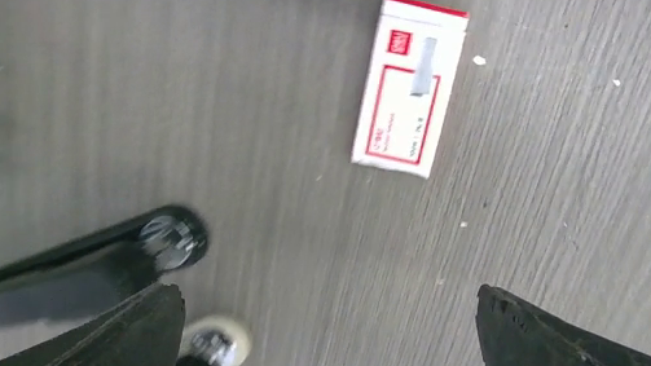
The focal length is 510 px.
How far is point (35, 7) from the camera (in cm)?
25.4
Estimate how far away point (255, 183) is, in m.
0.269
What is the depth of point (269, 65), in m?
0.247
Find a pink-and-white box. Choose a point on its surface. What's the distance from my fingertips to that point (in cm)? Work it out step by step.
Where the fingertips would meet: at (327, 294), depth ≈ 14.9 cm
Pink-and-white box: at (419, 38), depth ≈ 22.6 cm
Ahead = object depth − fingertip depth = 22.6 − 14.9 = 7.7 cm
Right of the fingertips ≈ 3.9 cm
Down from the fingertips ≈ -10.4 cm
Total distance = √(ahead² + right² + down²) = √(7.7² + 3.9² + (-10.4)²) = 13.5 cm
